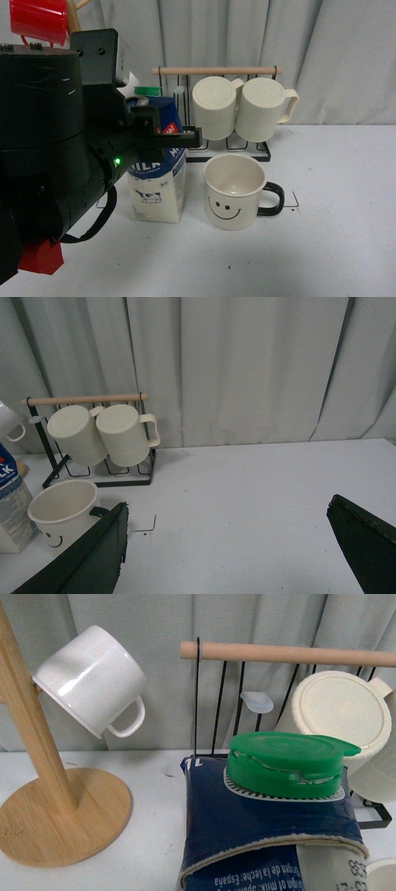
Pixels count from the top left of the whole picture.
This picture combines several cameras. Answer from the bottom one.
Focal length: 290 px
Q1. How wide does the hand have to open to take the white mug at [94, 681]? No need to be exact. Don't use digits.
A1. nine centimetres

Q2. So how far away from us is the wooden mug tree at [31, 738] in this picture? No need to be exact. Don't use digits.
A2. twenty-three centimetres

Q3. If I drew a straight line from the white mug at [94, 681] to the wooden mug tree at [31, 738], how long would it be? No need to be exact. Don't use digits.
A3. seven centimetres

